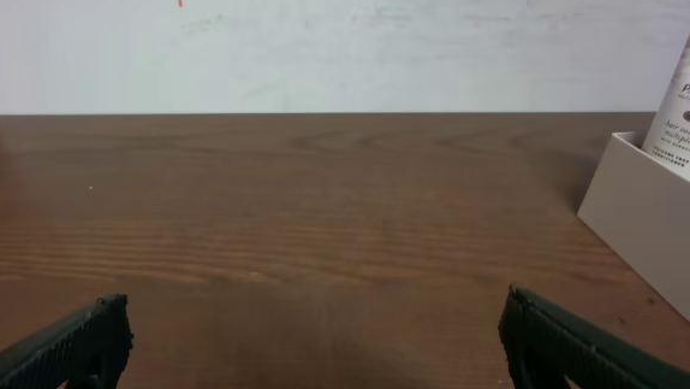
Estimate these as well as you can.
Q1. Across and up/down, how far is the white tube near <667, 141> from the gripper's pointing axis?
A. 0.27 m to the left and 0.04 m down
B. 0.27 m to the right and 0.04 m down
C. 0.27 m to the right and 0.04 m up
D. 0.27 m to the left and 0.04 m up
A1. B

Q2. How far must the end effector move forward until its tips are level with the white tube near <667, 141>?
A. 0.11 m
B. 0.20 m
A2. B

